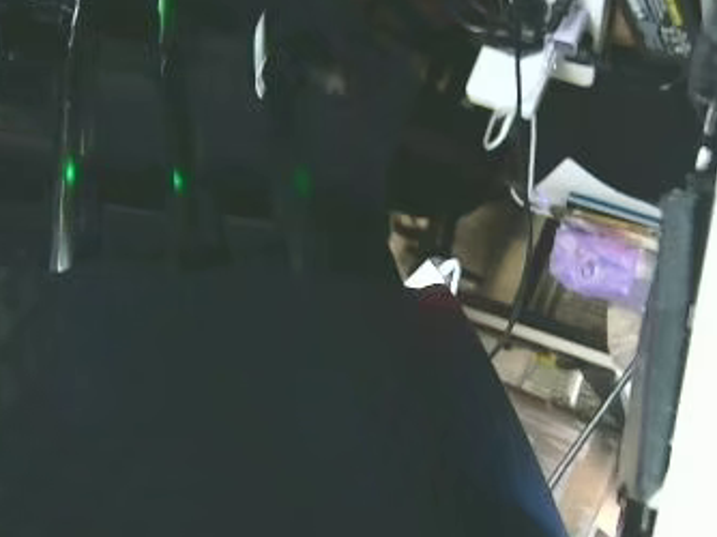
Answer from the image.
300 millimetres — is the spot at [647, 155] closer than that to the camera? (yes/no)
no
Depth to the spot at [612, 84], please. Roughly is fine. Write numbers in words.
six hundred eighty millimetres
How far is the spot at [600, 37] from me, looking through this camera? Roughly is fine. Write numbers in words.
six hundred eight millimetres
